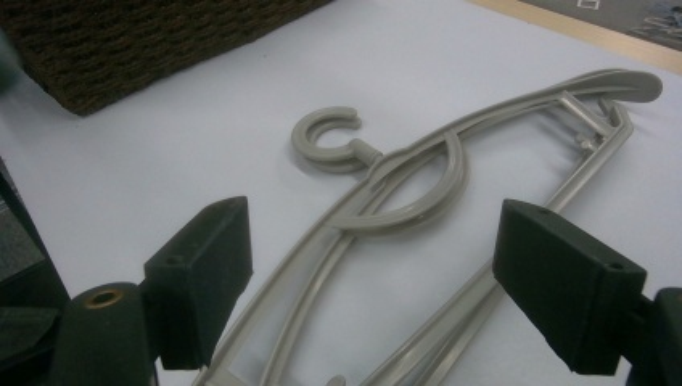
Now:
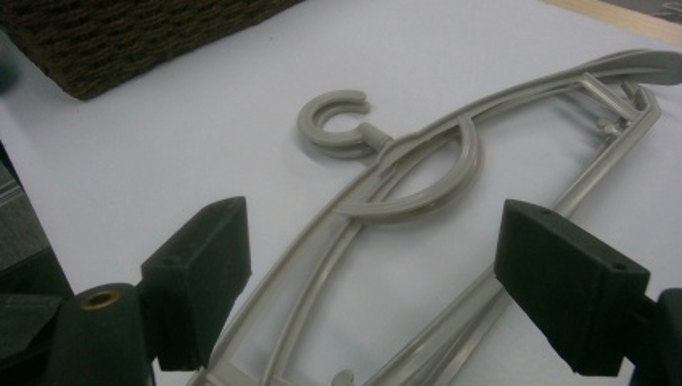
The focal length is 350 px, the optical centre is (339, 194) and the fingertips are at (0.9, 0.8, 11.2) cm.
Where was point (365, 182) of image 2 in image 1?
[357, 196]
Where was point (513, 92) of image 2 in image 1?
[497, 109]
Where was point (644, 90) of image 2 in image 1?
[618, 108]
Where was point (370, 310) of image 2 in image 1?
[362, 319]
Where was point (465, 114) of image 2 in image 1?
[451, 131]
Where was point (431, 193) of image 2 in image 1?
[420, 206]
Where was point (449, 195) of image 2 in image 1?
[437, 207]
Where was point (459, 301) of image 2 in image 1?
[446, 308]
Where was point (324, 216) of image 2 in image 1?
[317, 229]
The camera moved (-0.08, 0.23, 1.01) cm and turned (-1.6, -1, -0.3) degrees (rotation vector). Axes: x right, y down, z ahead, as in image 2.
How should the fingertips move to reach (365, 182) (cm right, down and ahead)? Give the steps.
Match in image 1: (357, 196)
Lens distortion: small
Without the rotation = (357, 196) rotated by (1.6, 1, 0.3) degrees = (363, 186)
Parallax in y = 186 − 182 = 4 px, too small to triangulate
Estimated depth ≈ 22.2 cm
Right of the camera = (x − centre x) × depth ÷ focal length = (365 − 339) × 22.2 ÷ 350 = 1.6 cm
Down from the camera = (y − centre y) × depth ÷ focal length = (182 − 194) × 22.2 ÷ 350 = -0.8 cm
From the fingertips = (right, down, depth) − fingertips = (1.6, -0.8, 22.2) − (0.9, 0.8, 11.2) = (0.7, -1.6, 11.0) cm
Would closing now pinch that exact spot? no
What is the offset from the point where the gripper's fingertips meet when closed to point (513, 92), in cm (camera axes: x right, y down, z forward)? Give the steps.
Match in image 1: (497, 109)
Lens distortion: small
Without the rotation = (497, 109) rotated by (1.6, 1, 0.3) degrees = (506, 99)
Parallax in x = 506 − 513 = -7 px, too small to triangulate
Estimated depth ≈ 27.3 cm
Right of the camera = (x − centre x) × depth ÷ focal length = (513 − 339) × 27.3 ÷ 350 = 13.6 cm
Down from the camera = (y − centre y) × depth ÷ focal length = (92 − 194) × 27.3 ÷ 350 = -8.0 cm
From the fingertips = (right, down, depth) − fingertips = (13.6, -8.0, 27.3) − (0.9, 0.8, 11.2) = (12.7, -8.8, 16.1) cm
Would closing now pinch that exact spot? no
